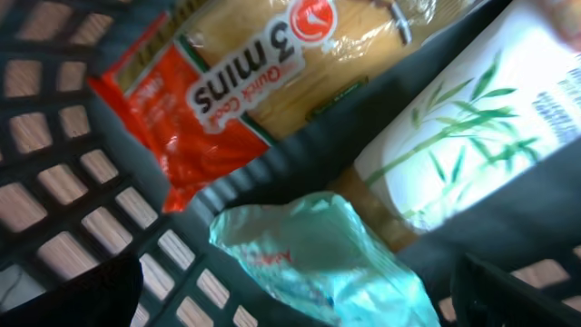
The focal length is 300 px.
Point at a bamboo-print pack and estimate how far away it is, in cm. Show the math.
Location: (463, 136)
Edges: (433, 80), (522, 172)
Size in the image = √((522 − 433)² + (172 − 80)²) = 128 px
Actual size ≈ 5.4 cm
Distance from the camera = focal length × actual size / size in the image = 300 × 5.4 / 128 = 12.7 cm
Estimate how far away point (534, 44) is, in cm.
11.0
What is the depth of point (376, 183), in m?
0.14
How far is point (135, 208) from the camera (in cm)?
17.7
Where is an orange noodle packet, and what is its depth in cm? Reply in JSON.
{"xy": [227, 82], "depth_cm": 12.7}
